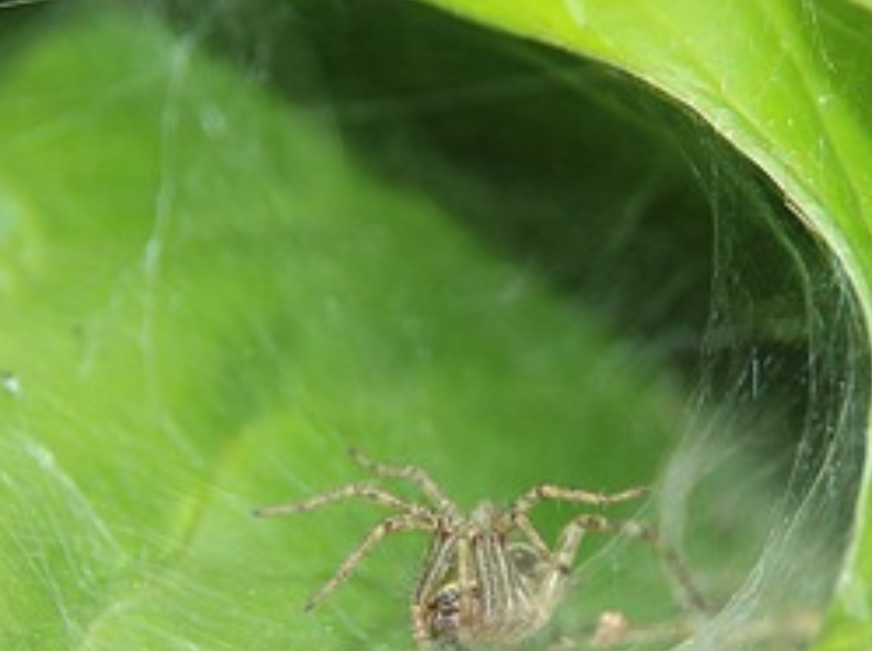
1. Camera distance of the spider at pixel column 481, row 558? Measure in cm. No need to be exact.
25 cm.
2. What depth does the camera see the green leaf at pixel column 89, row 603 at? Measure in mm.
206 mm.
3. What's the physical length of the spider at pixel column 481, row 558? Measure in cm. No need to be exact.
4 cm.
